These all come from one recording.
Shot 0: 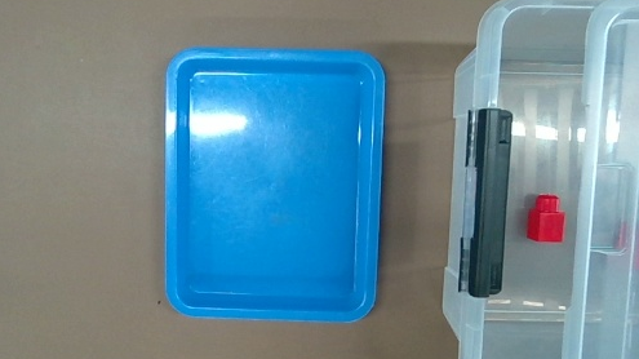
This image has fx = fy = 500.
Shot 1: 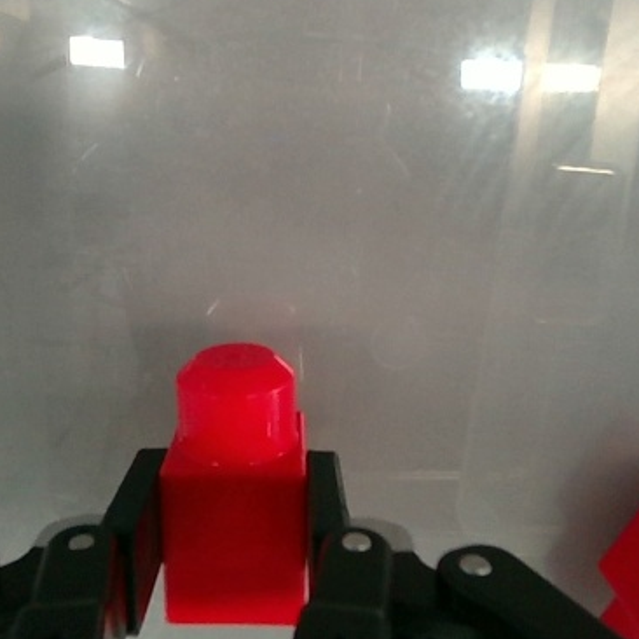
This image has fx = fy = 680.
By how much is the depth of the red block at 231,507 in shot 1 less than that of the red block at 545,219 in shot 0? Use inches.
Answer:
18.2 inches.
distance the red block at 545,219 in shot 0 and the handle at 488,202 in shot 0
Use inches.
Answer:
About 7.2 inches.
